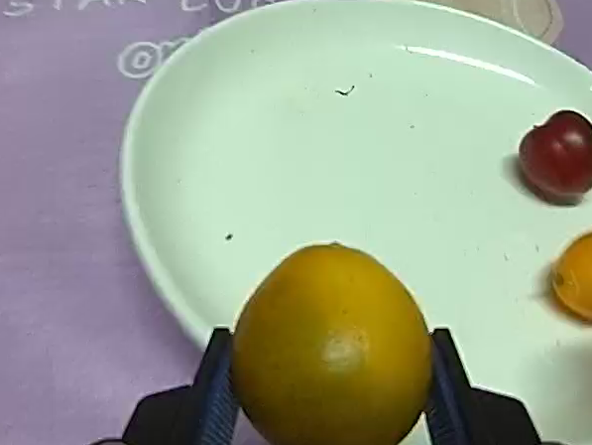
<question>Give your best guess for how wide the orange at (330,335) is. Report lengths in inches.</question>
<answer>Approx. 1.5in</answer>
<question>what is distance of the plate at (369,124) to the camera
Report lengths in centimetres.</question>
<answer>Approx. 29.4cm</answer>
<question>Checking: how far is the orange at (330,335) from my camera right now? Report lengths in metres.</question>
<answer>Approx. 0.100m</answer>
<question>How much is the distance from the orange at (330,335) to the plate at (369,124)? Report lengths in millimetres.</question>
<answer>Approx. 203mm</answer>
